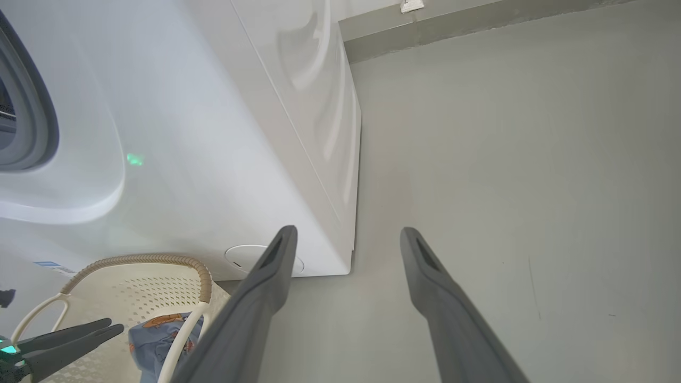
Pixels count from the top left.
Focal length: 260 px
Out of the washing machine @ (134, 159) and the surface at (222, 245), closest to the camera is the washing machine @ (134, 159).
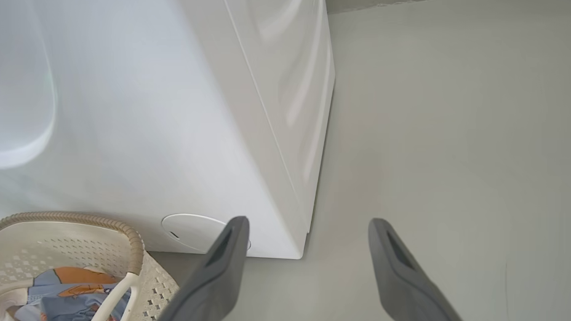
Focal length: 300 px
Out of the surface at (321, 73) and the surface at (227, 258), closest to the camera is the surface at (227, 258).
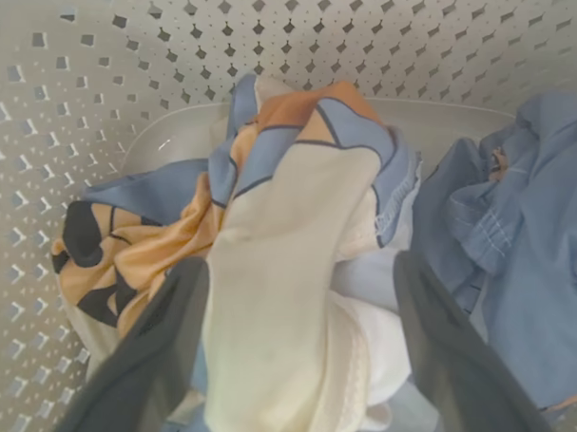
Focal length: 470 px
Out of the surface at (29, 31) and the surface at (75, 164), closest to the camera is the surface at (29, 31).
